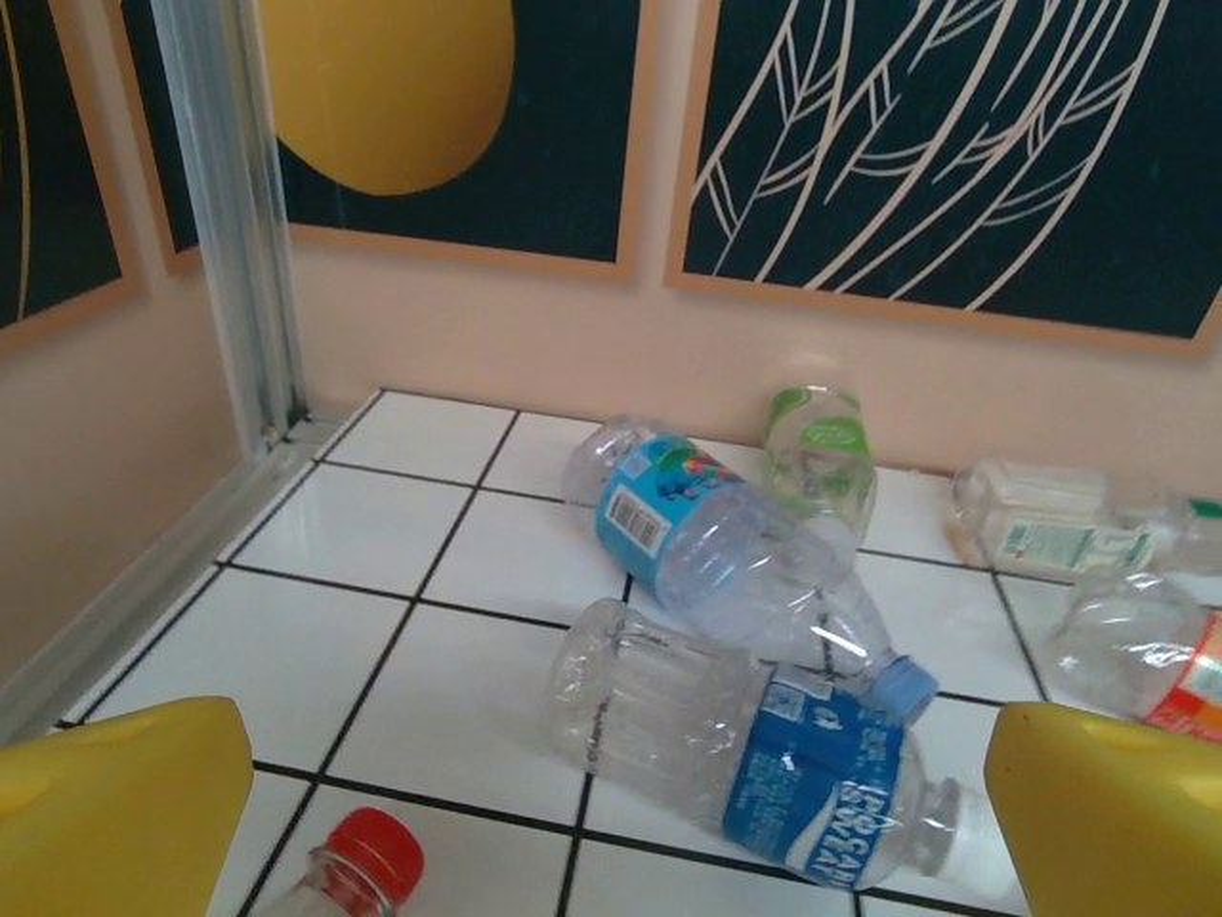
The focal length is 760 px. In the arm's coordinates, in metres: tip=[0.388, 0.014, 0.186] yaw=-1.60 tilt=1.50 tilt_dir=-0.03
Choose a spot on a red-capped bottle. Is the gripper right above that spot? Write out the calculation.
Red-capped bottle: at (358, 864)
Spot straight below the gripper: below the image
Error right in the image ≈ -0.062 m
Error up in the image ≈ 0.063 m
Image right, in the arm's axes = (cos(yaw), sin(yaw)) = (cos(-1.60), sin(-1.60)) = (-0.029, -1.000)
Image up, in the arm's axes = (-sin(yaw), cos(yaw)) = (1.000, -0.029)
Move = error right × image right + error up × image up = -0.062 × (-0.029, -1.000) + 0.063 × (1.000, -0.029) = (0.065, 0.060) m
Target = tip + move = (0.388, 0.014) + (0.065, 0.060) = (0.453, 0.074) m
Length of the move = √(0.065² + 0.060²) = 0.088 m
Lined up (within 0.02 m)? 0.088 ≥ 0.02, so no
